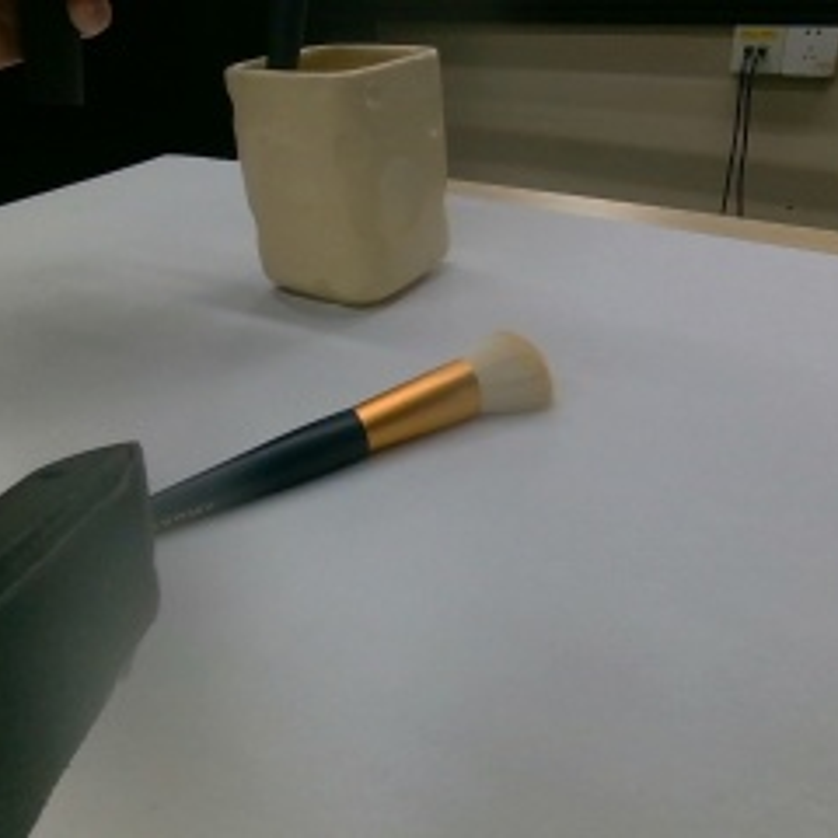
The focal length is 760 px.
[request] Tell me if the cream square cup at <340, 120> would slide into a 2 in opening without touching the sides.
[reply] No.
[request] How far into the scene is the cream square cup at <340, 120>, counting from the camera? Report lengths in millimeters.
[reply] Approximately 319 mm.
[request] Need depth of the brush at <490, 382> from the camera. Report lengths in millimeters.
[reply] Roughly 276 mm from the viewpoint.
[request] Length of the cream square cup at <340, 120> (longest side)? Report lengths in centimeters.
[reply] I'd put the cream square cup at <340, 120> at 13.5 cm.
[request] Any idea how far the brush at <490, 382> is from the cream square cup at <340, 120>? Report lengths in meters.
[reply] It's about 0.135 m.
